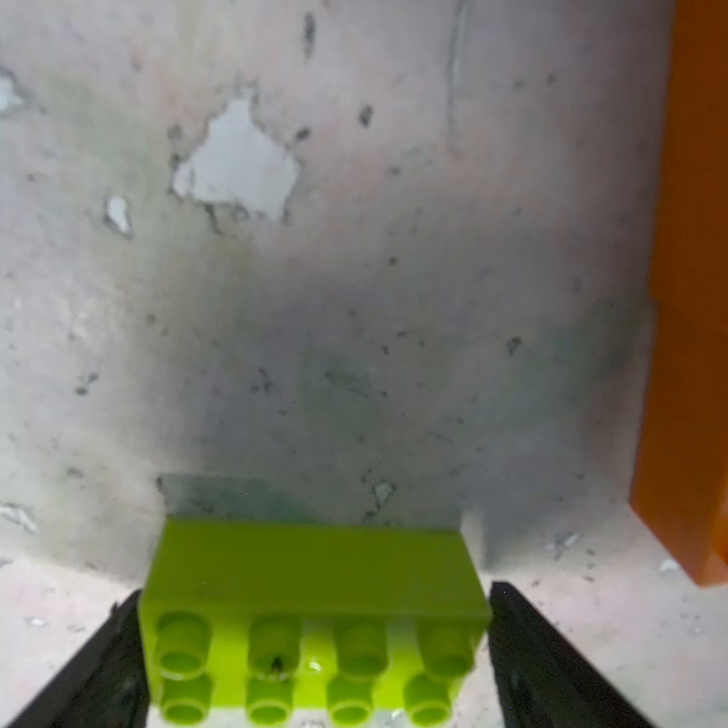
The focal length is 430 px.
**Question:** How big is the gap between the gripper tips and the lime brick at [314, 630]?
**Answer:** About 1.8 cm from the lime brick at [314, 630].

